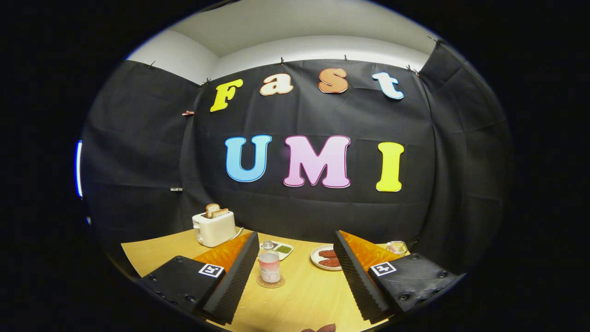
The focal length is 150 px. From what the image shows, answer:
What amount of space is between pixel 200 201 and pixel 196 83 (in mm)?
1345

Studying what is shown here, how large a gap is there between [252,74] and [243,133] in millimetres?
629

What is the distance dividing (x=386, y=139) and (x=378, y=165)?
169 millimetres

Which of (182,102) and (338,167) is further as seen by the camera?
(182,102)

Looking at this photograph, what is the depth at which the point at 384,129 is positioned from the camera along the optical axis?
704 millimetres

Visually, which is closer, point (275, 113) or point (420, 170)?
point (420, 170)

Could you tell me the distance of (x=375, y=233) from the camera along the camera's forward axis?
26.68 inches

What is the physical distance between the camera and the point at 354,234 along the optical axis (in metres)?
0.700

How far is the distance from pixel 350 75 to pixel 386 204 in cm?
93.5

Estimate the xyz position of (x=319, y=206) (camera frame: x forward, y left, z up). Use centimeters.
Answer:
(74.5, -10.1, -19.9)

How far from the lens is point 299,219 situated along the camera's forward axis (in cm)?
76.1

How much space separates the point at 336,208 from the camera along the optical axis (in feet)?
2.386

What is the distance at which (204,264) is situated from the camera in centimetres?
6.4

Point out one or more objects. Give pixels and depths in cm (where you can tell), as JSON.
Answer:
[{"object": "small clear container", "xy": [397, 247]}, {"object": "white plate", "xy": [317, 258], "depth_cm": 51.6}, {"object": "white toaster", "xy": [214, 228], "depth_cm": 53.9}, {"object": "round coaster", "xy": [271, 282], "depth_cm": 32.5}, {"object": "small divided tray", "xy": [279, 249], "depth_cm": 58.5}]

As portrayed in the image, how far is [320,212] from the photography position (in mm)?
742

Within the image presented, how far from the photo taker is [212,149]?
3.026 ft

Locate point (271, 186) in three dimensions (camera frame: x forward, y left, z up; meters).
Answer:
(0.803, 0.152, -0.086)
